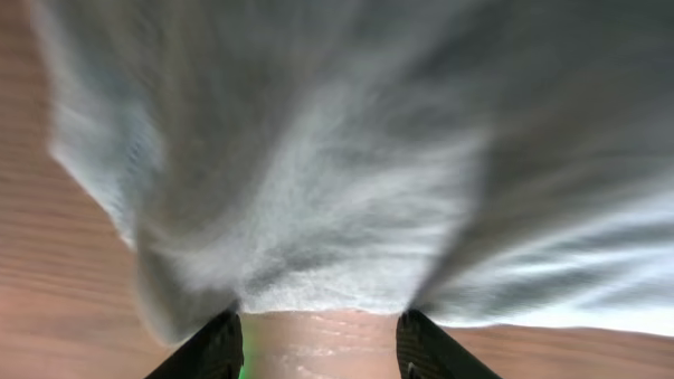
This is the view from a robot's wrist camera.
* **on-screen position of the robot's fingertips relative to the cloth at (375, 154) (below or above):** below
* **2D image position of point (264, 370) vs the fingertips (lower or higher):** lower
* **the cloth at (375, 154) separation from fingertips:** 53mm
